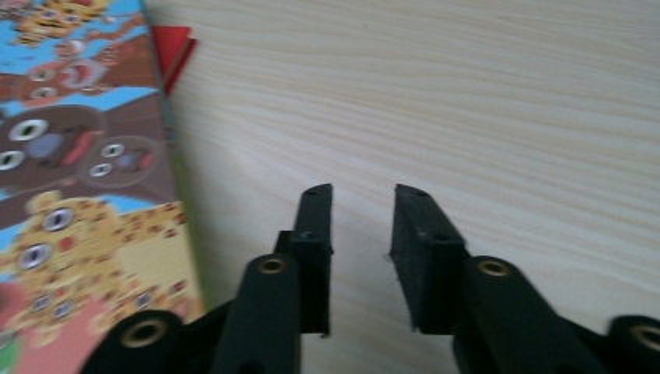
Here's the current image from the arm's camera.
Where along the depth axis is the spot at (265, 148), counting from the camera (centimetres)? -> It's about 17.0 cm away.
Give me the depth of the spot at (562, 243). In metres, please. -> I'd estimate 0.137 m.
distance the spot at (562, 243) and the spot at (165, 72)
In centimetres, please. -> Roughly 21.4 cm in a straight line.
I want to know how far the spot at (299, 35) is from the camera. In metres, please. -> The depth is 0.219 m.
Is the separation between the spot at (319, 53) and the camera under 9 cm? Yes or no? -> no
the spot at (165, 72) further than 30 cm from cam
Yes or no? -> no
